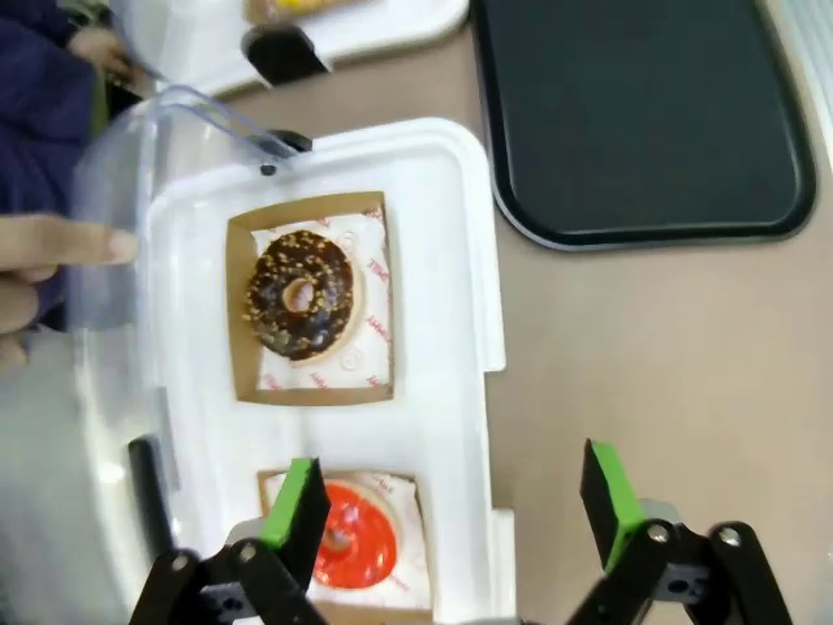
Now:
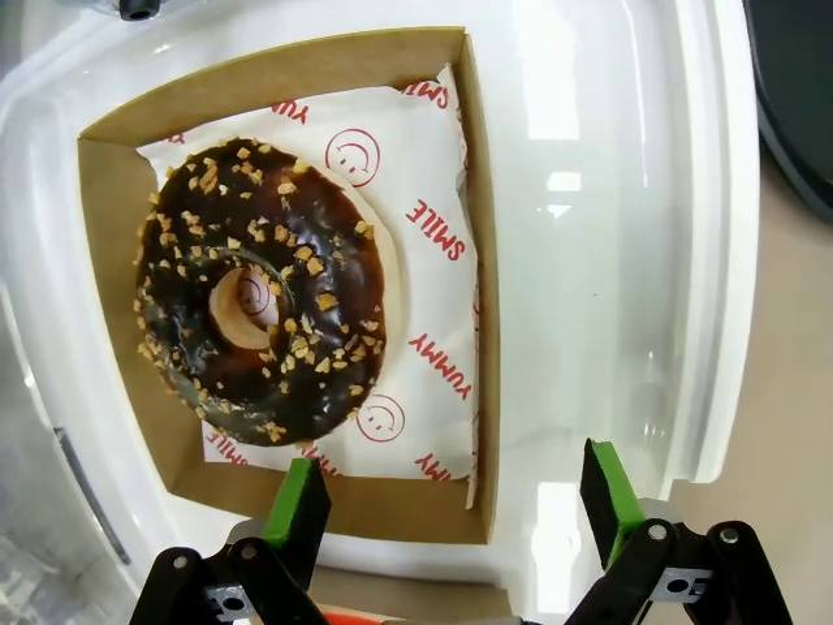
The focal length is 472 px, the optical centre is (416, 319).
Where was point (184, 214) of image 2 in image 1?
[280, 254]
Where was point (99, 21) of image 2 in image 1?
[237, 171]
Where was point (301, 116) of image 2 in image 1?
[327, 225]
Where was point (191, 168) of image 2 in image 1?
[283, 238]
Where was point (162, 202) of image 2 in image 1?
[268, 251]
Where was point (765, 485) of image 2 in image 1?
[562, 397]
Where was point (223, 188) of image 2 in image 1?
[297, 245]
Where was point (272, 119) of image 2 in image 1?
[316, 225]
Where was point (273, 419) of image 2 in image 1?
[305, 336]
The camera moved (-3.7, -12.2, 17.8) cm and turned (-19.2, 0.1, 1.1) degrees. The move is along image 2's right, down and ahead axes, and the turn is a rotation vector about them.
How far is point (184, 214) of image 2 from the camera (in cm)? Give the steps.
Match in image 1: (280, 254)
Lens distortion: too large to triangulate
Depth by eye ≈ 11.9 cm
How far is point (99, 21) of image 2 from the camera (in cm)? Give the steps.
Match in image 1: (237, 171)
Lens distortion: too large to triangulate
Depth by eye ≈ 12.0 cm
